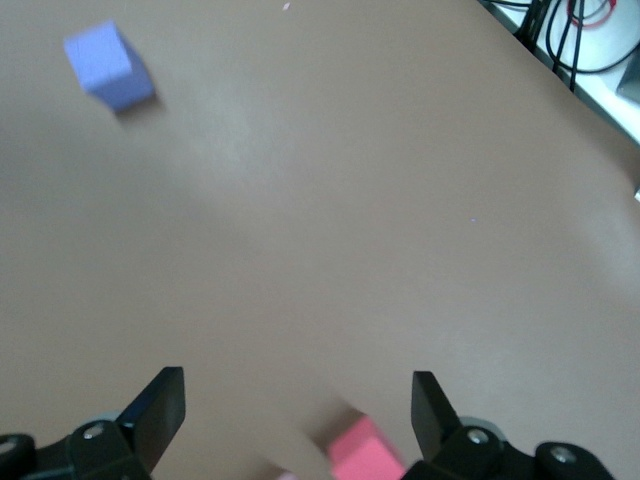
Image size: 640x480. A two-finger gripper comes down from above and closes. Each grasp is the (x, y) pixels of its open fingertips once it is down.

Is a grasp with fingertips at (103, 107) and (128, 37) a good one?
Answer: Yes

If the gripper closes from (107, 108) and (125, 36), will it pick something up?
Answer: Yes

